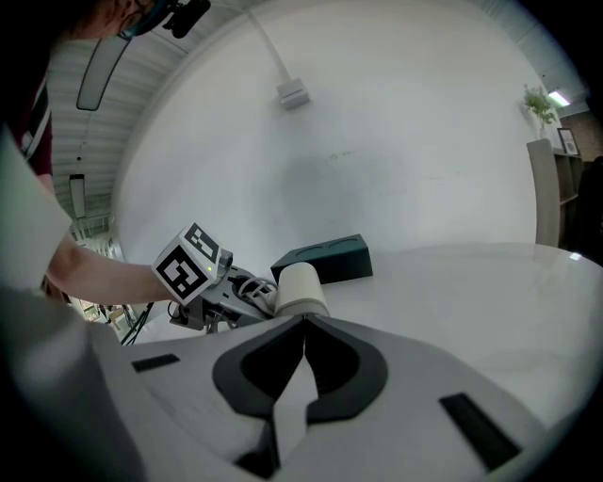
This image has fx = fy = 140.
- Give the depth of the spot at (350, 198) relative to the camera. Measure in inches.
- 15.7in
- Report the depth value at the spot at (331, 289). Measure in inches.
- 11.8in
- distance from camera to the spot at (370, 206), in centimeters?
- 39.0cm
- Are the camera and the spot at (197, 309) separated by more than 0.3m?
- no
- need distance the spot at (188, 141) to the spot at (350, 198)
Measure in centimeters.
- 81.1cm
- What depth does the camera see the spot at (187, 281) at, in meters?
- 0.136m
